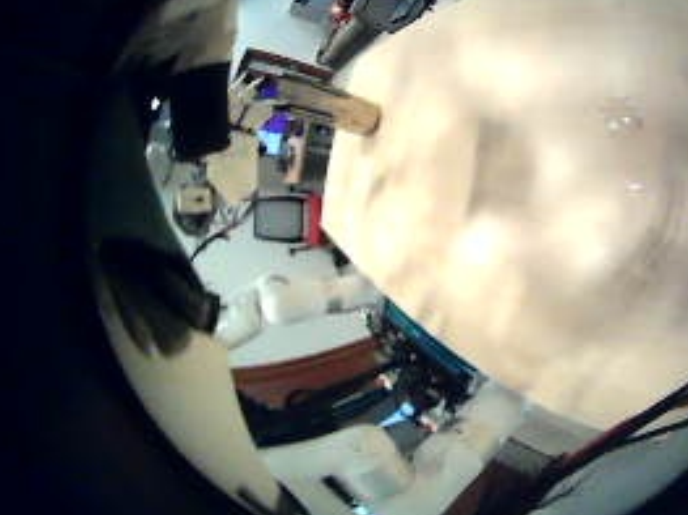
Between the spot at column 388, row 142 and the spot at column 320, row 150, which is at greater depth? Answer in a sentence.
Of the spot at column 388, row 142 and the spot at column 320, row 150, the one farther from the camera is the spot at column 320, row 150.
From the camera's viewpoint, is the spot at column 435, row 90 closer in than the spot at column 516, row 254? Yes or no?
no
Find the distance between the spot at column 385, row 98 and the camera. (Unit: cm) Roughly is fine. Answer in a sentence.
From the lens, the spot at column 385, row 98 is about 35 cm away.
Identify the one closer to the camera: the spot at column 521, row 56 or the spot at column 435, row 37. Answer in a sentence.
Comparing the spot at column 521, row 56 with the spot at column 435, row 37, the nearer to the camera is the spot at column 521, row 56.
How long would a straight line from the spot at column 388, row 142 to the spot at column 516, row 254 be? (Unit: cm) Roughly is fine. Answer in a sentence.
From the spot at column 388, row 142 to the spot at column 516, row 254 it is 32 cm.
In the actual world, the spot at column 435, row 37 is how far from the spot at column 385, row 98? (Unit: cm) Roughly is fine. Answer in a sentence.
The distance separating the spot at column 435, row 37 and the spot at column 385, row 98 is roughly 17 cm.
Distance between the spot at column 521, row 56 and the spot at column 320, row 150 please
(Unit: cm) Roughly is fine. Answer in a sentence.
The spot at column 320, row 150 lies at a distance from the spot at column 521, row 56 of about 269 cm.
